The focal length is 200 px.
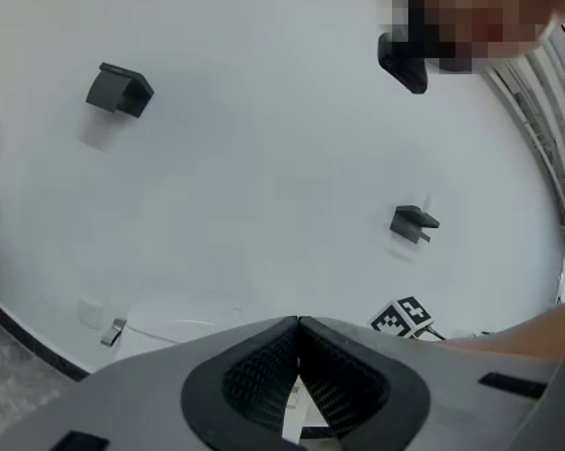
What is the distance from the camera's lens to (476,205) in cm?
95.0

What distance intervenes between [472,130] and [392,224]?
1006 mm

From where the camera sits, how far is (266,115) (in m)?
0.665

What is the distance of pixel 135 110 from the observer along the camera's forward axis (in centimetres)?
56.0

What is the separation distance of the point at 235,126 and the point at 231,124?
0.015m

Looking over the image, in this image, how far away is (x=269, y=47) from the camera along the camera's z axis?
0.653 metres

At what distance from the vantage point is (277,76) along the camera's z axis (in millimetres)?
666

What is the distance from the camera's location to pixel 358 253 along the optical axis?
2.499ft

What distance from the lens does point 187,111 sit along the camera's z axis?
23.84 inches

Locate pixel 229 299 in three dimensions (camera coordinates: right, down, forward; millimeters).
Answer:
(-181, 249, 659)

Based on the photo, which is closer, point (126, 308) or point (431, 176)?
point (126, 308)

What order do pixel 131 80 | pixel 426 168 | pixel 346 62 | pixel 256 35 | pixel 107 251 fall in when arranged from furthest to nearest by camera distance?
pixel 426 168 → pixel 346 62 → pixel 256 35 → pixel 107 251 → pixel 131 80

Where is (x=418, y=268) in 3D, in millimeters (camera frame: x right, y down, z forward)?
(641, 208, 840)

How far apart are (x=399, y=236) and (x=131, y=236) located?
3.360 feet

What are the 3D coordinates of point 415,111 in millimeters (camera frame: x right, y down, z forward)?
(667, -577, 818)

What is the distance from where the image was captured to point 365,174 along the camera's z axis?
757mm

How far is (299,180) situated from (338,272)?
374 mm

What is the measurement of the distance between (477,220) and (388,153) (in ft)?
2.725

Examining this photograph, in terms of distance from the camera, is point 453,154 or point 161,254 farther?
point 453,154

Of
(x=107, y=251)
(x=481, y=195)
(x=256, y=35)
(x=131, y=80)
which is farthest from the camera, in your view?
(x=481, y=195)

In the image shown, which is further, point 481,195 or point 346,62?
point 481,195

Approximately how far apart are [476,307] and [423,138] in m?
1.192

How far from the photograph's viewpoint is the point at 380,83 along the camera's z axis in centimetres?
76.7
